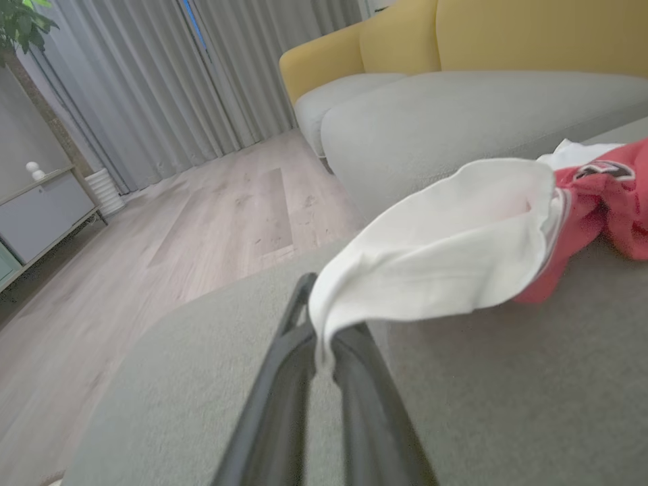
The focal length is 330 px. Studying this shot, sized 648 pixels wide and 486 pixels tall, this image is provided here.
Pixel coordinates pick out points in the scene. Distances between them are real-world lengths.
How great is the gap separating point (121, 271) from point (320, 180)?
112.0cm

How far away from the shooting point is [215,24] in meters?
3.068

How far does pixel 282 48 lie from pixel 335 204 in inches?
98.33

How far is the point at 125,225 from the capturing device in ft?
7.854

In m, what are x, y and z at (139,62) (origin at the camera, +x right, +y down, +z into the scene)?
(-1.733, -1.699, 3.087)

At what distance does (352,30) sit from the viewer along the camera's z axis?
8.185ft

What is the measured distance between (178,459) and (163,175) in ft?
12.454

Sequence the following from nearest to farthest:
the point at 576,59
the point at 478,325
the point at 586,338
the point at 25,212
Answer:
the point at 586,338 → the point at 478,325 → the point at 576,59 → the point at 25,212

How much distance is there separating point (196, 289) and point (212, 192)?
1287mm

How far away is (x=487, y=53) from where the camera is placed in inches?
45.70

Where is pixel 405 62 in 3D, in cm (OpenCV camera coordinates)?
(43.1, -95.9, 178.0)

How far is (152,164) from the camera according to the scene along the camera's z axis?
3459 mm

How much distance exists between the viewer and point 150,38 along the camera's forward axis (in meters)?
3.028

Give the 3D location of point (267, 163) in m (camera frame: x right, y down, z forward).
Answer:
(-0.433, -0.608, 2.556)

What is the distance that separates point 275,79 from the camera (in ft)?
10.925

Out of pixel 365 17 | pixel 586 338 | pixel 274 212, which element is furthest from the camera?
pixel 365 17

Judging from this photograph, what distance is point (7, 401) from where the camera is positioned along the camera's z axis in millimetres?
980

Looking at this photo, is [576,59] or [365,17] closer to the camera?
[576,59]

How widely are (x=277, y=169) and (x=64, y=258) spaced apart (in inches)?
62.63

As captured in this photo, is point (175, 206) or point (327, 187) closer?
point (327, 187)

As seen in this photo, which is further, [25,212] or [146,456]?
[25,212]

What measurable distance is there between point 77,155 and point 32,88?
1.836ft

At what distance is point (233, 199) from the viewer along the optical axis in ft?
6.681
